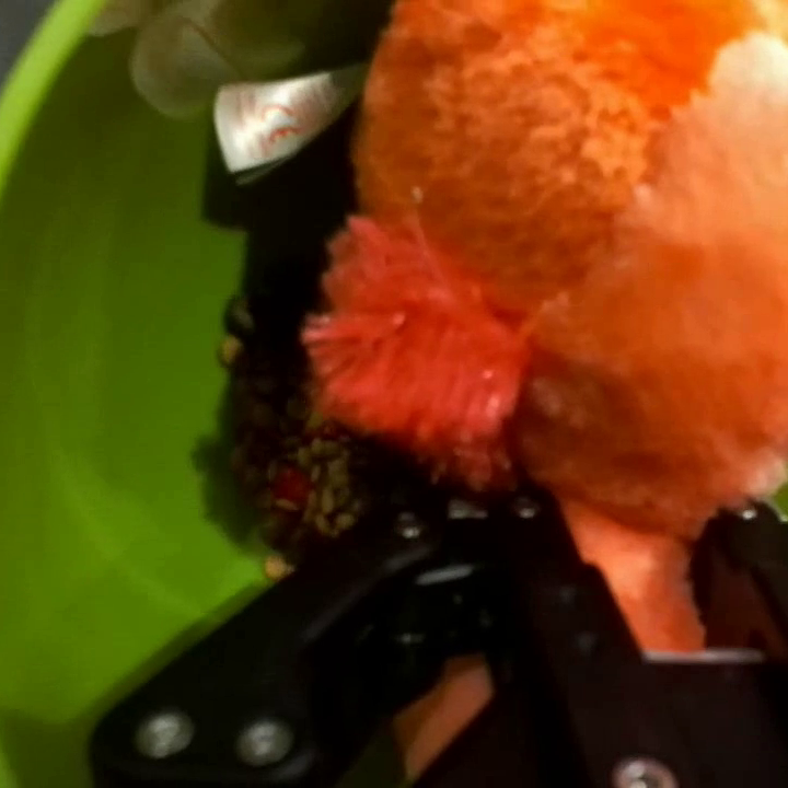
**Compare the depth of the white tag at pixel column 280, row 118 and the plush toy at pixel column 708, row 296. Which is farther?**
white tag

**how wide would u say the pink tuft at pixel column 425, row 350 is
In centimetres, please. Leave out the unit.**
3.2

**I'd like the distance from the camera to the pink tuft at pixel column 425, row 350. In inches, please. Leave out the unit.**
4.7

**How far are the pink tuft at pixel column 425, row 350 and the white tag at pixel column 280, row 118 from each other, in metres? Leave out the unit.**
0.052

